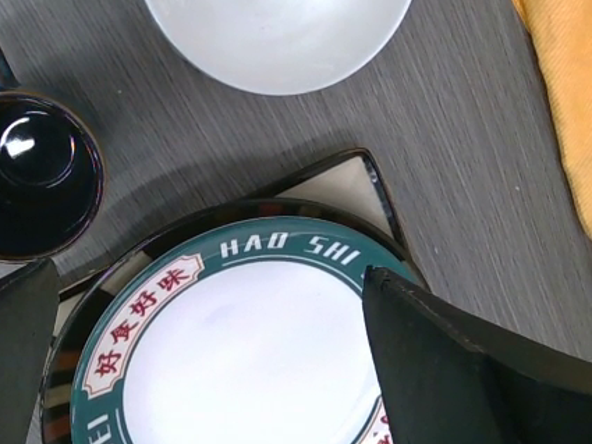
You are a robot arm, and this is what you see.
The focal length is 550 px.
Q: Is it more than 20 cm in a straight line from the gripper's fingertips to the square plate at [362, 176]? Yes or no?
A: No
Q: Toward the small dark blue cup: must the round plate at [251, 380] shift left or right in the frame?
A: left
Q: with the round plate at [251, 380] as reference, is the small dark blue cup up or down in the image
A: up
Q: Is 2 cm forward too short, in the sense that the gripper's fingertips would stop short of the round plate at [251, 380]? Yes or no?
A: Yes
Q: If the gripper moves 4.6 cm forward, will its fingertips overshoot the small dark blue cup? Yes or no?
A: No
